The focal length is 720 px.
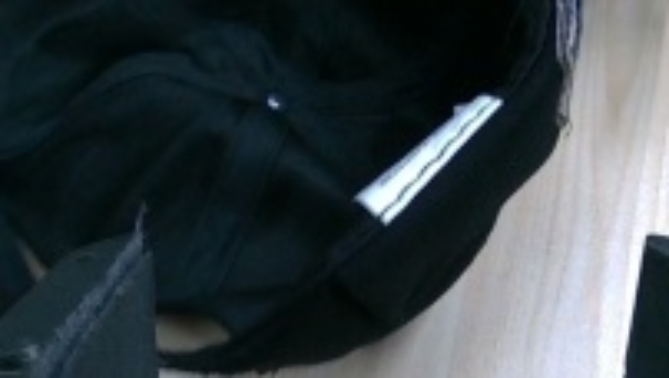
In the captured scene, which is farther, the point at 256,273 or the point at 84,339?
the point at 256,273

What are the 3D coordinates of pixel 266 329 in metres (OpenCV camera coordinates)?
(-0.016, 0.032, 0.163)

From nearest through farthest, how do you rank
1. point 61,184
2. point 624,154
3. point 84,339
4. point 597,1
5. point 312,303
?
1. point 84,339
2. point 312,303
3. point 61,184
4. point 624,154
5. point 597,1

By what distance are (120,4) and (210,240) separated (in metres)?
0.09

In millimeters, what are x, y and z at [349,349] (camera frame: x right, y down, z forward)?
(4, 40, 177)

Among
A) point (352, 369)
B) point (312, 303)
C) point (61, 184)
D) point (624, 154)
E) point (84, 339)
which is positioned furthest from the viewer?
point (624, 154)

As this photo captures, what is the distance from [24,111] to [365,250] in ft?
0.44

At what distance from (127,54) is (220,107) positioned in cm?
4.0

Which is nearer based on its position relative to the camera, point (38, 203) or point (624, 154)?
point (38, 203)

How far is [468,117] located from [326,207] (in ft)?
0.20

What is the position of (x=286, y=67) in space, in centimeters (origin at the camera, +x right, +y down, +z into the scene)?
(-1.6, -4.0, 24.4)

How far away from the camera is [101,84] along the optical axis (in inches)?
8.92

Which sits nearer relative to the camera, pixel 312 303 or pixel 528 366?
pixel 312 303

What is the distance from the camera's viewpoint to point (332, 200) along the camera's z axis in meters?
0.21

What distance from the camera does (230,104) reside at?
22.2 centimetres

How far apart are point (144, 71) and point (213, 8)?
0.121 ft

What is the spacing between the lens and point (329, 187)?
8.33 inches

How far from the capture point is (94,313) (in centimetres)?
7.8

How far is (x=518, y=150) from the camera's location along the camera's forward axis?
0.554 feet

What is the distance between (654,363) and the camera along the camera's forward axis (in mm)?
94

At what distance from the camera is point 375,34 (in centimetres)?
24.5

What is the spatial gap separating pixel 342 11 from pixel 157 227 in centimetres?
9.6

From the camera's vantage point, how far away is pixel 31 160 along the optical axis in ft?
0.72
